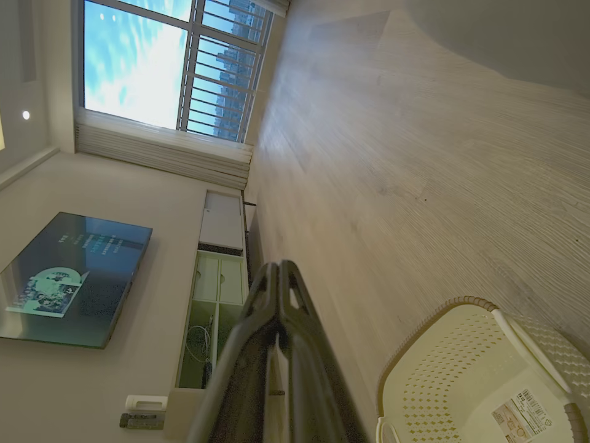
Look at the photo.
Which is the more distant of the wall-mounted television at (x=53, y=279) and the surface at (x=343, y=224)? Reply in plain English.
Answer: Of the wall-mounted television at (x=53, y=279) and the surface at (x=343, y=224), the camera is farther from the wall-mounted television at (x=53, y=279).
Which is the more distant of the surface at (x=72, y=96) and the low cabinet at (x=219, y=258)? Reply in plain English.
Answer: Of the surface at (x=72, y=96) and the low cabinet at (x=219, y=258), the camera is farther from the surface at (x=72, y=96).
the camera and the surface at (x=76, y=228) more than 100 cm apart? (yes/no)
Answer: Yes.
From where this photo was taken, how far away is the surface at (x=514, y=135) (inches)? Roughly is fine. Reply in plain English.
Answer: The z-distance from the camera to the surface at (x=514, y=135) is 23 in.
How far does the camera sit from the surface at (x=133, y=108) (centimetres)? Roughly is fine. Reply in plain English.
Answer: Looking through the camera, the surface at (x=133, y=108) is about 390 cm away.
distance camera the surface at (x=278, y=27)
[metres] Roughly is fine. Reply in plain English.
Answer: In camera coordinates, the surface at (x=278, y=27) has a depth of 3.48 m.
